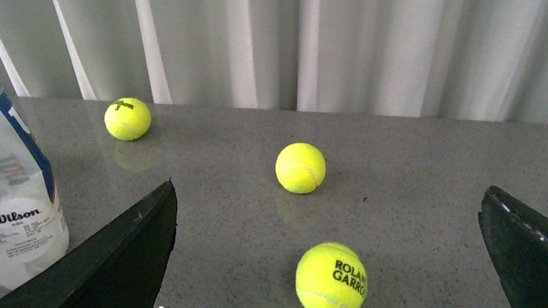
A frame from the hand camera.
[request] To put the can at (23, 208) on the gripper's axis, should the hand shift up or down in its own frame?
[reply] down
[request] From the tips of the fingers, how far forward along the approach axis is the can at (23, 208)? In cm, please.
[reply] around 15.9 cm
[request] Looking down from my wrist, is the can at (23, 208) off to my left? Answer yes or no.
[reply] yes
